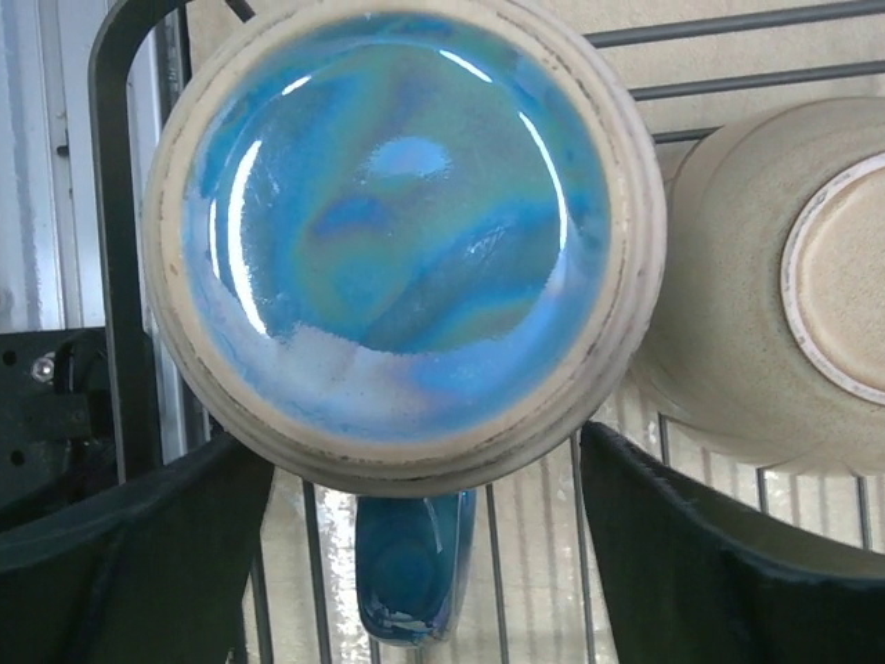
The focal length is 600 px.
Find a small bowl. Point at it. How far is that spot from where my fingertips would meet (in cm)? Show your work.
Where the fingertips would meet: at (424, 434), depth ≈ 14.8 cm
Small bowl: at (404, 222), depth ≈ 9.0 cm
Forward = object depth - fingertip depth = 9.0 - 14.8 = -5.8 cm
Right of the fingertips ≈ 0.0 cm
Down from the fingertips ≈ -4.2 cm
Distance = √(forward² + right² + down²) = √((-5.8)² + 0.0² + (-4.2)²) = 7.2 cm
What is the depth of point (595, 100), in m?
0.087
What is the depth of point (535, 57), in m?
0.087
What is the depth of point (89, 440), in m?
0.241
